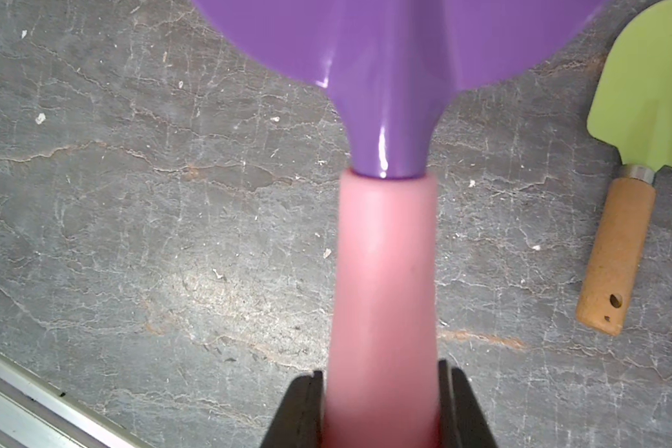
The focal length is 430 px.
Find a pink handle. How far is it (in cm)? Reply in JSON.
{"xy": [380, 416], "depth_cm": 7.6}
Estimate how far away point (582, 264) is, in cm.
26.5
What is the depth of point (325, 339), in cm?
28.0
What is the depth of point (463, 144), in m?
0.28
